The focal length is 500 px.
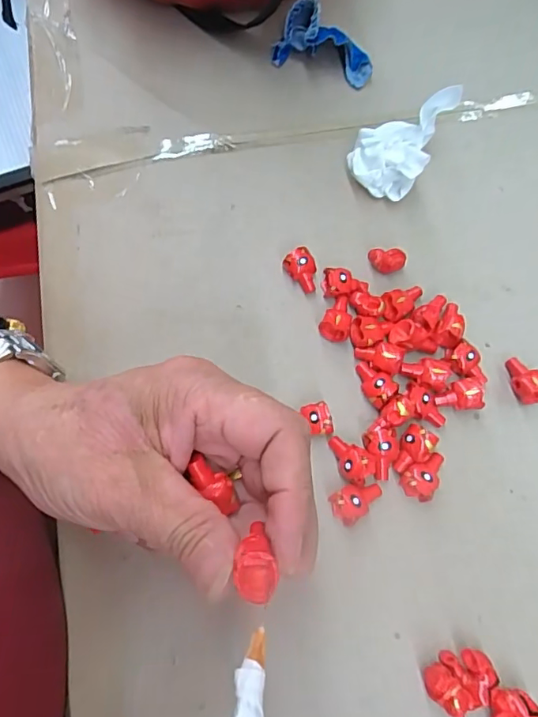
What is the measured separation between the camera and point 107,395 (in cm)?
17.9

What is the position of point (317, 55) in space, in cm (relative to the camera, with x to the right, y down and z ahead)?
(3.5, -21.6, 35.3)

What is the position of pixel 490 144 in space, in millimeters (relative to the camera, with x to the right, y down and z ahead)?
(149, -145, 339)

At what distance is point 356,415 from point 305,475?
0.114m

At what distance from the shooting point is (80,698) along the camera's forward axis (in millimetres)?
232

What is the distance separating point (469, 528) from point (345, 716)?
4.06 inches

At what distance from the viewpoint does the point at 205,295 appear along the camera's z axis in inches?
11.56

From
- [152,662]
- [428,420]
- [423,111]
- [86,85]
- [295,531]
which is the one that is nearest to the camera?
[295,531]

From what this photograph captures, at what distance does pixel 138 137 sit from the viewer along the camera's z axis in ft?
1.073

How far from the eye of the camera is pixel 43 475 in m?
0.174

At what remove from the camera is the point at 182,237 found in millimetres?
302

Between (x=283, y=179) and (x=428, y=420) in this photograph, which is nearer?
(x=428, y=420)

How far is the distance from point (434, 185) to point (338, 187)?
2.45 inches

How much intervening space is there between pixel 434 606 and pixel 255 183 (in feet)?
0.846

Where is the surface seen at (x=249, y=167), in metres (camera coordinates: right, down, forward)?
(-0.013, -0.126, 0.326)

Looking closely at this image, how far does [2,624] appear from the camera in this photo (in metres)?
0.221

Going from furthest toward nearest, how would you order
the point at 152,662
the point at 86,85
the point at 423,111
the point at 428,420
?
1. the point at 86,85
2. the point at 423,111
3. the point at 428,420
4. the point at 152,662

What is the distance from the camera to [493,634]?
0.245 meters

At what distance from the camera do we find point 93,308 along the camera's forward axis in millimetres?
291

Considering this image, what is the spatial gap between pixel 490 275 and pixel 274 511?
0.216 m

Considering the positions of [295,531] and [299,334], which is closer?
[295,531]

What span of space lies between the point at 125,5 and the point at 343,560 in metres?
0.413

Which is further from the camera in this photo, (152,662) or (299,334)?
(299,334)
